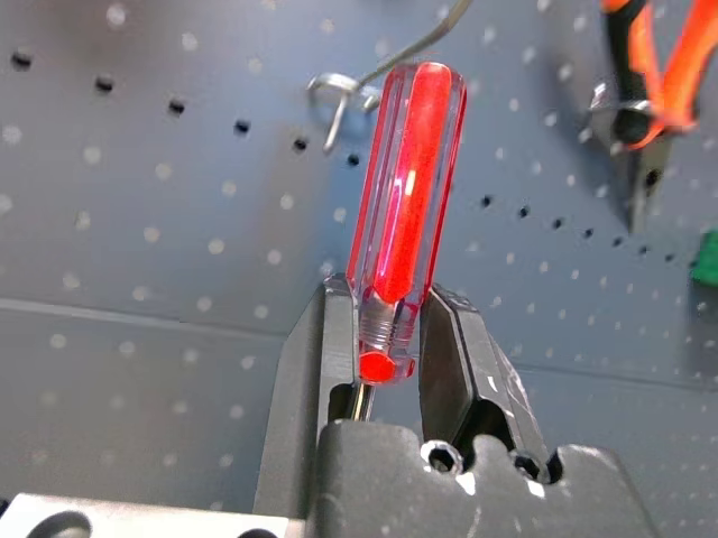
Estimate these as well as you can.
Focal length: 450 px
Q: In this image, is the pegboard at pixel (168, 223) over 0.3m away from the camera? (yes/no)
A: no
Q: In this image, is point (605, 86) over 0.4m away from the camera? (yes/no)
A: no
Q: In this image, is point (545, 314) over 0.4m away from the camera? (yes/no)
A: no
Q: In this image, is point (277, 81) over 0.36m away from the camera? (yes/no)
A: no
Q: In this image, is point (496, 174) over 0.48m away from the camera? (yes/no)
A: no
